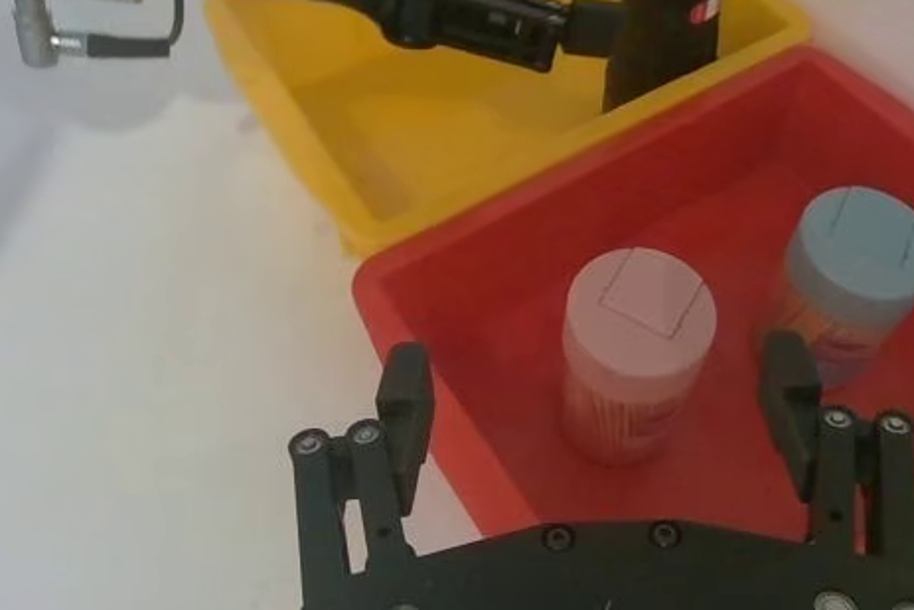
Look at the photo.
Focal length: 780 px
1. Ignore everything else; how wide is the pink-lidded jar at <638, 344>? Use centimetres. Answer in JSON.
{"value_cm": 4.5}
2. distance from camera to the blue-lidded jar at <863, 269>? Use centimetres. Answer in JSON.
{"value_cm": 26.8}
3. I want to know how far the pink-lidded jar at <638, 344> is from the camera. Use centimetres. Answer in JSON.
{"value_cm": 24.6}
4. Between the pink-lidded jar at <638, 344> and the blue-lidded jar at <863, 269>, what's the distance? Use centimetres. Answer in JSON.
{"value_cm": 8.6}
